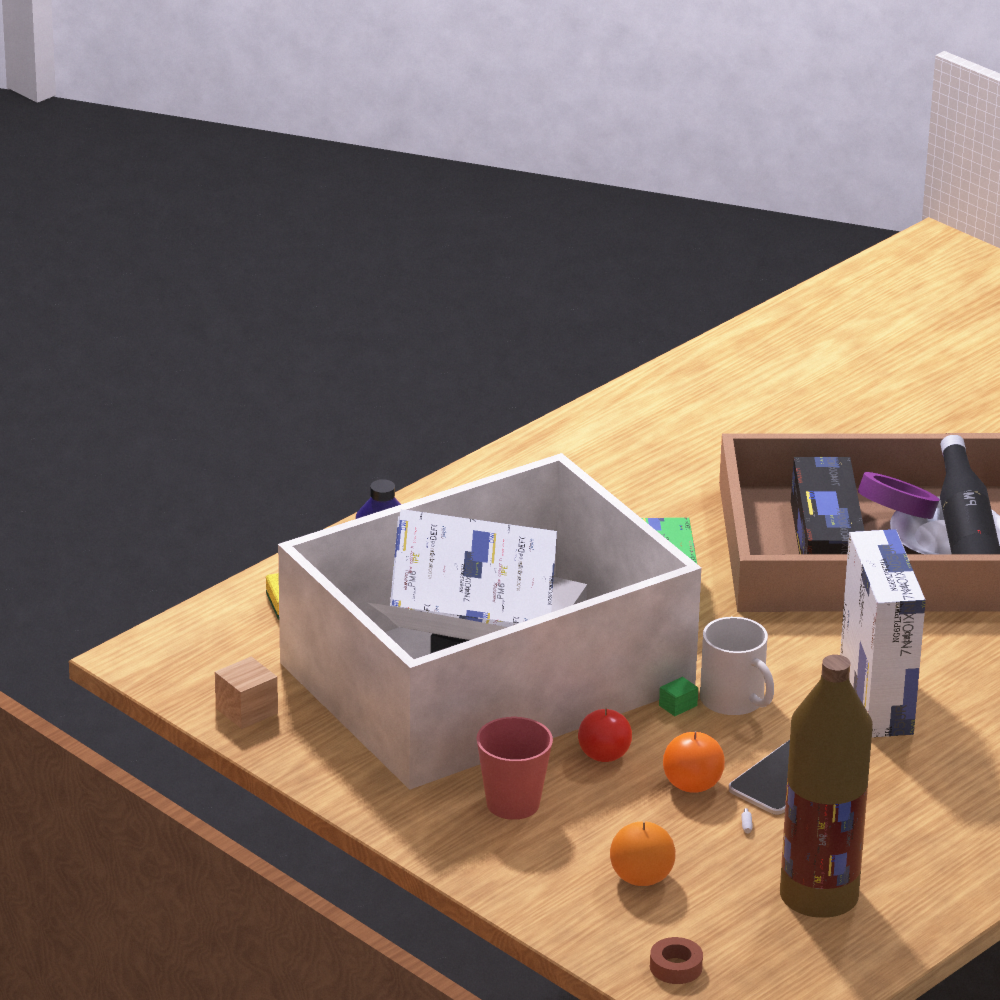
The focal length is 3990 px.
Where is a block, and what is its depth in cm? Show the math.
Location: (678, 696)
Edge pixels: (659, 705), (697, 687)
Size in the image = √((697 - 659)² + (705 - 687)²) = 42 px
Real size ≈ 5.0 cm
Distance = focal length · real size / size in the image = 3990 · 5.0 / 42 = 475.0 cm
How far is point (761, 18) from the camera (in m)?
7.040
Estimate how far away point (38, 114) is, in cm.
751.2
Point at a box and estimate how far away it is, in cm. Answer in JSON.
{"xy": [824, 505], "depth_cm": 498.3}
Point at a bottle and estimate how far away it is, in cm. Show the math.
Location: (966, 504)
Edge pixels: (941, 501), (986, 491)
Size in the image = √((986 - 941)² + (501 - 491)²) = 46 px
Real size ≈ 5.7 cm
Distance = focal length · real size / size in the image = 3990 · 5.7 / 46 = 494.4 cm
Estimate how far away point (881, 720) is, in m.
4.673
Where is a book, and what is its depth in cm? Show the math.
Location: (472, 568)
Edge pixels: (394, 559), (552, 582)
Size in the image = √((552 - 394)² + (582 - 559)²) = 160 px
Real size ≈ 18.9 cm
Distance = focal length · real size / size in the image = 3990 · 18.9 / 160 = 471.3 cm
